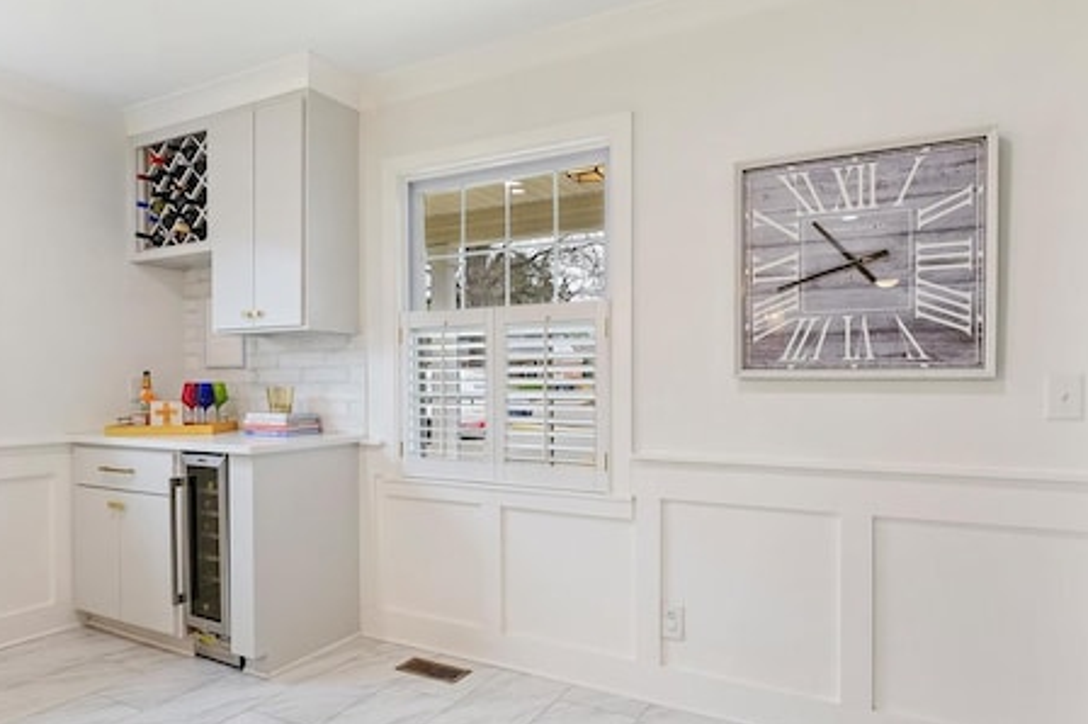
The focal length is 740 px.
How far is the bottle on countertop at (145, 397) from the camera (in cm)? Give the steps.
Edges: (151, 370), (144, 424)
Actual span ≈ 27.9 cm
Span in pixels = √((151 − 144)² + (424 − 370)²) = 54 px
Depth = focal length × actual span / span in pixels = 740 × 27.9 / 54 = 382.3 cm
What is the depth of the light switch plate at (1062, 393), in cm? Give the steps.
Edges: (1064, 371), (1064, 421)
Actual span ≈ 14.0 cm
Span in pixels = 421 − 371 = 50 px
Depth = focal length × actual span / span in pixels = 740 × 14.0 / 50 = 207.2 cm
